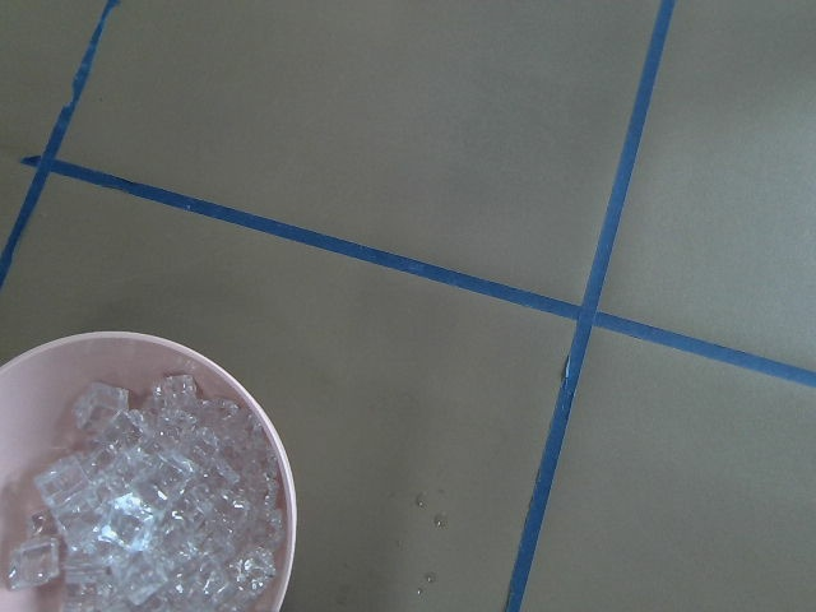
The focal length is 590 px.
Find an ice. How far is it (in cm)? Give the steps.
Location: (35, 560)
Edge pixels: (32, 538), (34, 586)
Size in pixels = sqrt((34 - 32)^2 + (586 - 538)^2) = 48 px
True size: about 2.6 cm
Depth = focal length * true size / size in pixels = 590 * 2.6 / 48 = 32.0 cm
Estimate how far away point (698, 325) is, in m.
0.398
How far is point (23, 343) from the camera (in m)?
0.409
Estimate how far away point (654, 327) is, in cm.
39.9
